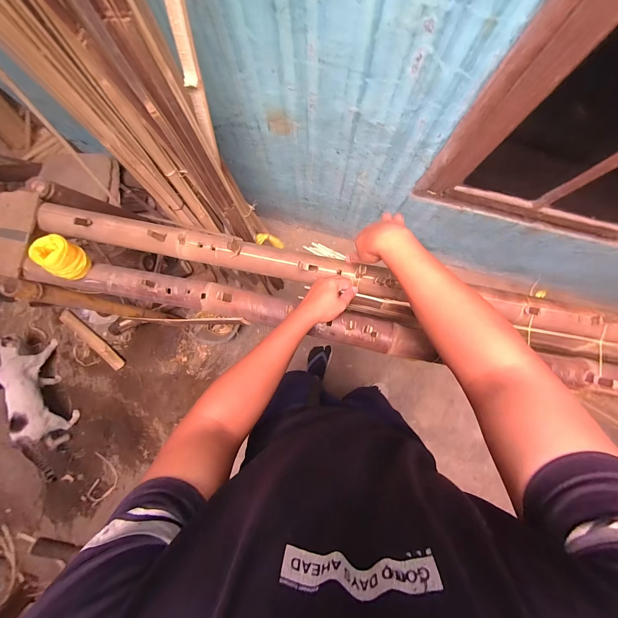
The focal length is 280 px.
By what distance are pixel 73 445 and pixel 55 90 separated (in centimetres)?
156.1

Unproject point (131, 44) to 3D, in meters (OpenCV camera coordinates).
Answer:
(-0.254, -0.377, 0.395)

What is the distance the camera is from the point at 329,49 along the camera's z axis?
0.509 meters

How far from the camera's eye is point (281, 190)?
1.109 metres

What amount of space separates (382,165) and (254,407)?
0.737 metres

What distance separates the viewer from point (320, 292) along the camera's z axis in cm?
53.1

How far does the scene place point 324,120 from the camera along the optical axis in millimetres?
688

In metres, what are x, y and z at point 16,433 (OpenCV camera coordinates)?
(-1.182, 0.505, 1.119)

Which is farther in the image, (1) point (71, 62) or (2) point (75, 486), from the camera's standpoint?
(2) point (75, 486)

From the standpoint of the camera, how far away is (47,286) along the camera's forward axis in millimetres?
713

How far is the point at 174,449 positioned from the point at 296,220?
4.227ft

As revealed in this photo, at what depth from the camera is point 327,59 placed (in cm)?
52.7

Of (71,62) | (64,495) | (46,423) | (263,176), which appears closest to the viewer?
(71,62)

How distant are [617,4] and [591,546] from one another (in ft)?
2.003

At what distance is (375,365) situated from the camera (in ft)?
4.742

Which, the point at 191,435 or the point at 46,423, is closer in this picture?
the point at 191,435

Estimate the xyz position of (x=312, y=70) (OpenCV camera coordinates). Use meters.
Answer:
(0.008, -0.481, 0.558)

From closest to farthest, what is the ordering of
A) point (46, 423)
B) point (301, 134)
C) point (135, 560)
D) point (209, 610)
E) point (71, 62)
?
point (209, 610) < point (135, 560) < point (71, 62) < point (301, 134) < point (46, 423)

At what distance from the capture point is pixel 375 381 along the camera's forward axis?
1.444 metres

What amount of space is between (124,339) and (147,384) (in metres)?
0.276

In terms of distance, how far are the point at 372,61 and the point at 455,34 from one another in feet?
0.452

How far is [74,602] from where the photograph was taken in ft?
0.574
